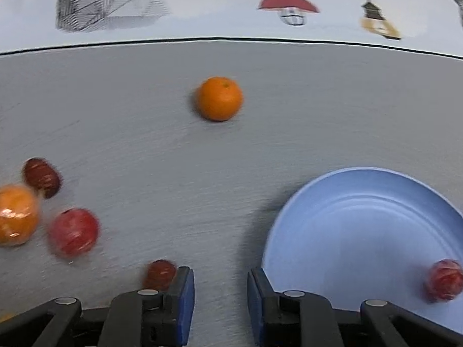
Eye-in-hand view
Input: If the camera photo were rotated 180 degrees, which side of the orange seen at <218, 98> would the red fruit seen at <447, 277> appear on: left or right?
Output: left
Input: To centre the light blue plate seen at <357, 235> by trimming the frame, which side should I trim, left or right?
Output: left
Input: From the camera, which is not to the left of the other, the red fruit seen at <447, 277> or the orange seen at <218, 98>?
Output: the red fruit
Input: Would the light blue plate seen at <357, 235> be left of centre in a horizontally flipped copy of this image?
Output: yes
